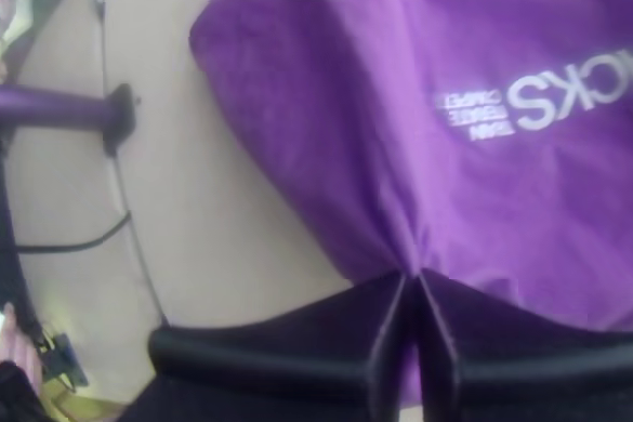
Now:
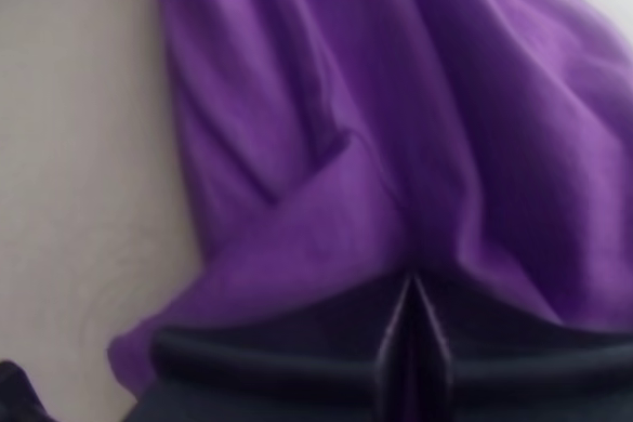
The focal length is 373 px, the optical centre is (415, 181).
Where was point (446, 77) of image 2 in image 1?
out of view
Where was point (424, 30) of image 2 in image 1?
out of view
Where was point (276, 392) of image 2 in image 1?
on the gripper
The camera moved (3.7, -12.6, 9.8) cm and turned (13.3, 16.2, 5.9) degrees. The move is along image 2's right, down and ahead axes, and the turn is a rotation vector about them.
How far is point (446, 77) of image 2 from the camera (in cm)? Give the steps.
In image 1: out of view, so can't triangulate
Depth by eye ≈ 11.3 cm
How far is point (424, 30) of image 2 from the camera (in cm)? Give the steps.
In image 1: out of view, so can't triangulate
Depth by eye ≈ 11.5 cm
